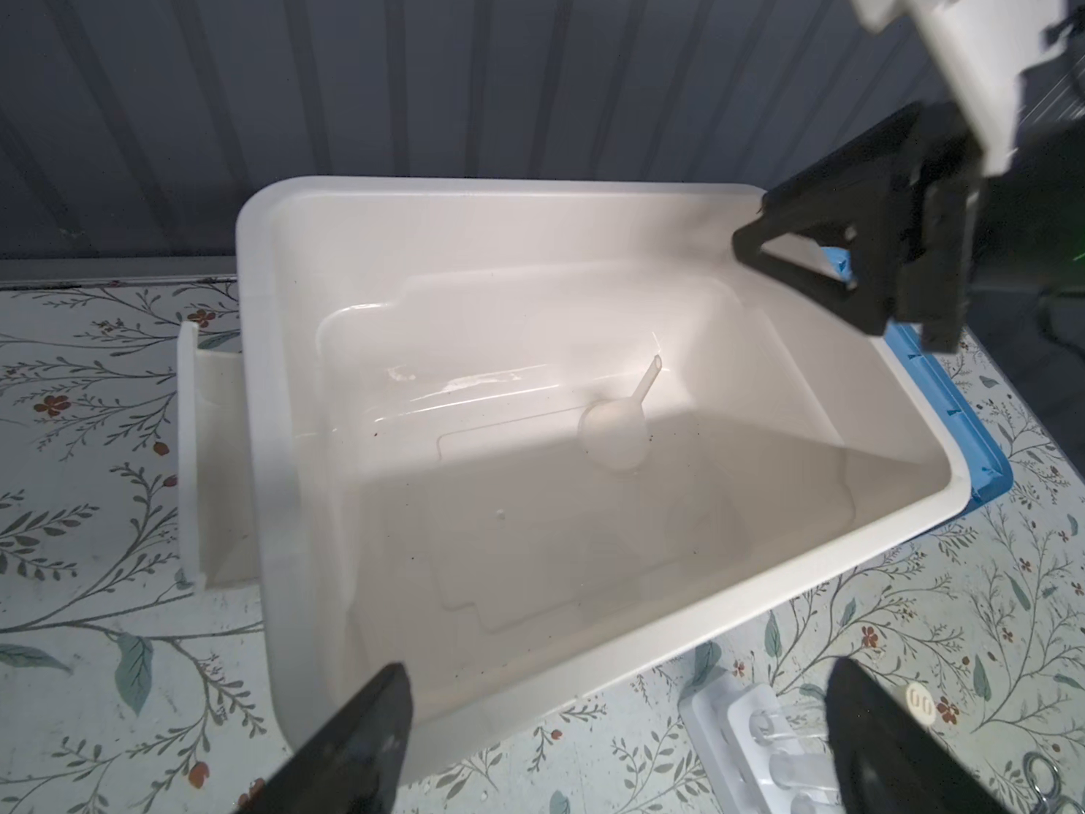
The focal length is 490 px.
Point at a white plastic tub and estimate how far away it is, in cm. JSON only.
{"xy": [453, 308], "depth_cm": 31.1}
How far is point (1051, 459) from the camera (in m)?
0.588
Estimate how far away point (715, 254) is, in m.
0.373
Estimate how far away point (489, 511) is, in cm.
35.0
